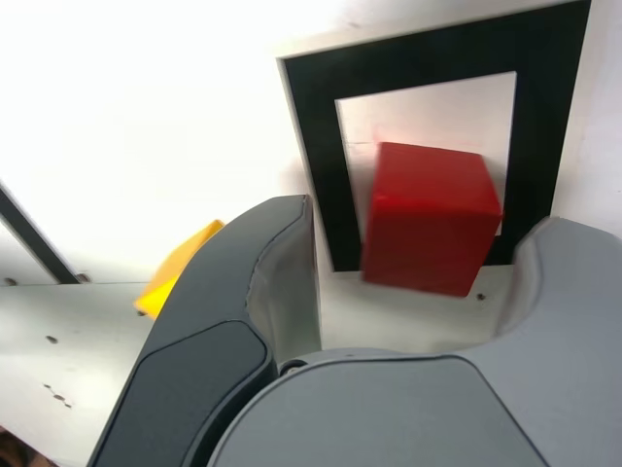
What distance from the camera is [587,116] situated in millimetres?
130

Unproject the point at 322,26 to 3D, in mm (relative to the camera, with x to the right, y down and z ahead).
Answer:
(5, -70, 127)

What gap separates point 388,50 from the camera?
0.128 meters

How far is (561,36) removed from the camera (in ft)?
0.384

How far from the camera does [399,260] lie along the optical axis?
0.438ft

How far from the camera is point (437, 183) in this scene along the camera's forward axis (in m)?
0.127

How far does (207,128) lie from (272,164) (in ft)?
0.102

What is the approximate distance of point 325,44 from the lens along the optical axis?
0.131 meters

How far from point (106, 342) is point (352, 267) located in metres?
0.213

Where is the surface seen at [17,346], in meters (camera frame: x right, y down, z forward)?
(-0.251, 0.097, 0.324)

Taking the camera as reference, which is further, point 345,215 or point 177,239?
point 177,239

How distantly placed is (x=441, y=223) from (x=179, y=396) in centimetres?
9.2

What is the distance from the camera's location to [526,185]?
0.150 metres

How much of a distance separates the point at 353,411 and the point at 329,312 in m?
0.167

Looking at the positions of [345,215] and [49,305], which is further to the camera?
[49,305]

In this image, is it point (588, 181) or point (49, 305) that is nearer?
point (588, 181)

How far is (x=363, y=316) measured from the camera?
21.6 cm
